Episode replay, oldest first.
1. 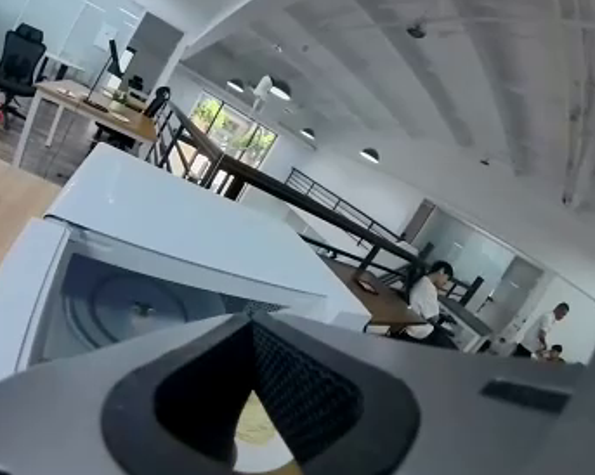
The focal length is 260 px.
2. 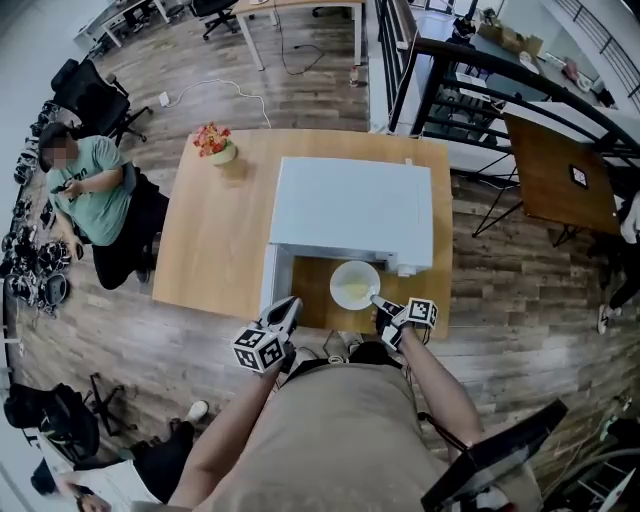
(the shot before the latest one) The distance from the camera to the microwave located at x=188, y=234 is 0.28 meters.
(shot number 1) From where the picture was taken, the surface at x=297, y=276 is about 0.38 meters away.
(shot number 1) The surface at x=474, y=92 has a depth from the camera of 3.04 meters.
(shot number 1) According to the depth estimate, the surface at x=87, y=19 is 2.42 meters from the camera.
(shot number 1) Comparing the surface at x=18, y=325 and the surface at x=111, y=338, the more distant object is the surface at x=111, y=338.
